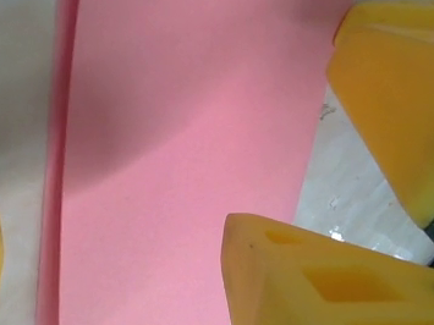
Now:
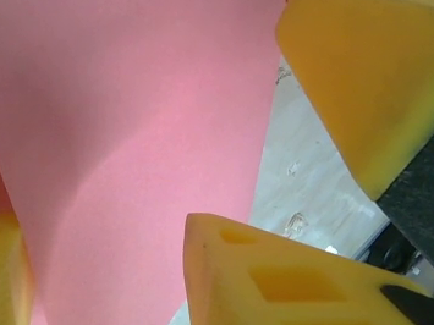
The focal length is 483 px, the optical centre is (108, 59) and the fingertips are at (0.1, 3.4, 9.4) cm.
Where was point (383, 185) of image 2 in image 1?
[431, 215]
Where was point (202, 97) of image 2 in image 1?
[252, 130]
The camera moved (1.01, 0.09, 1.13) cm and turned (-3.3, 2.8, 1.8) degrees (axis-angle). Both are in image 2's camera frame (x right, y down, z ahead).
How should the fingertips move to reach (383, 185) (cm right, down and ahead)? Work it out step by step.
In image 1: (431, 215)
Lens distortion: too large to triangulate
Depth by eye: about 7.4 cm
Right of the camera = (x - centre x) * depth / focal length = (383 - 108) * 7.4 / 483 = 4.2 cm
Down from the camera = (y - centre y) * depth / focal length = (185 - 59) * 7.4 / 483 = 1.9 cm
From the fingertips = (right, down, depth) - fingertips = (4.2, 1.9, 7.4) - (0.1, 3.4, 9.4) = (4.1, -1.5, -2.0) cm
If I closed now, would that point be between the fingertips? no
